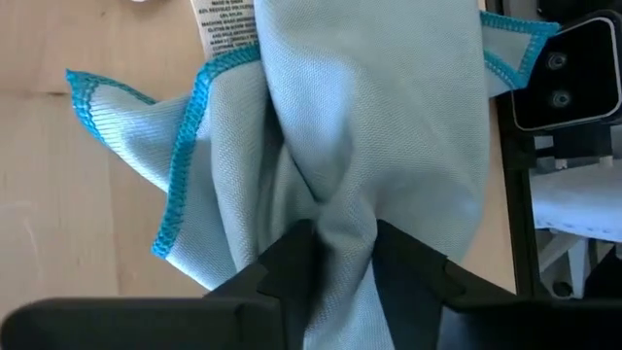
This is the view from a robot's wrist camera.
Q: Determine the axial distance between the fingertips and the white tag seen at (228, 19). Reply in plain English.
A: The white tag seen at (228, 19) lies ahead of the gripper tips, along the gripper axis, by 2.2 cm.
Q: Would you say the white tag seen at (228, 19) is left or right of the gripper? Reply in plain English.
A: From the hand's current position, the white tag seen at (228, 19) is to the left.
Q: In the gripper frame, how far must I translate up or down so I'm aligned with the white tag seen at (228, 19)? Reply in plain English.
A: To bring the jaws onto the white tag seen at (228, 19) vertically in the wrist view, the gripper should travel 7.0 cm up.
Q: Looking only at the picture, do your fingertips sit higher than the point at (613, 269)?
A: Yes.
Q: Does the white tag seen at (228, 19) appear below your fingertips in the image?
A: No.
